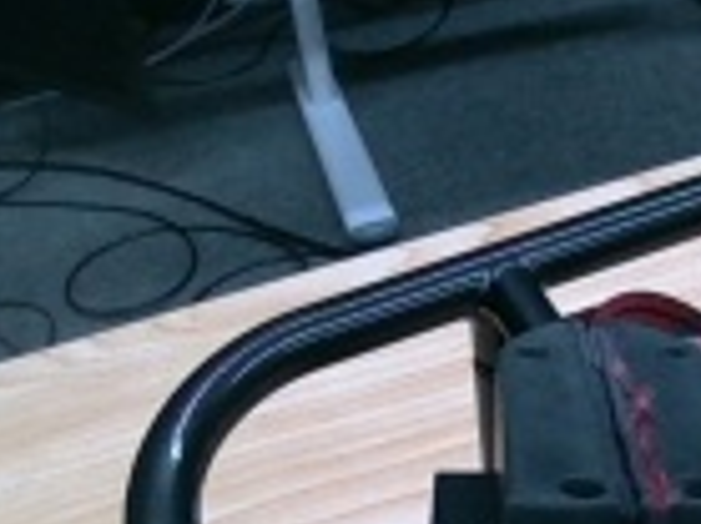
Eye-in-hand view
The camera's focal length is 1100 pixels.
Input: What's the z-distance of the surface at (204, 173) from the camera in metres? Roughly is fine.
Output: approximately 1.6 m
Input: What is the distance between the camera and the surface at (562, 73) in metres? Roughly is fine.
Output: approximately 1.7 m
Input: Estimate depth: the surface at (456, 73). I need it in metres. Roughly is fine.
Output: approximately 1.7 m
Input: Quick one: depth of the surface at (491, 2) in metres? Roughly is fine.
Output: approximately 1.9 m
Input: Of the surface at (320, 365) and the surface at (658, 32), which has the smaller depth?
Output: the surface at (320, 365)
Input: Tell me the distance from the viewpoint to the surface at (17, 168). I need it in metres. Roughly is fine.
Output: approximately 1.7 m
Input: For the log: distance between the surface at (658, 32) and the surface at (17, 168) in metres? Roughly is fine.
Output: approximately 1.0 m
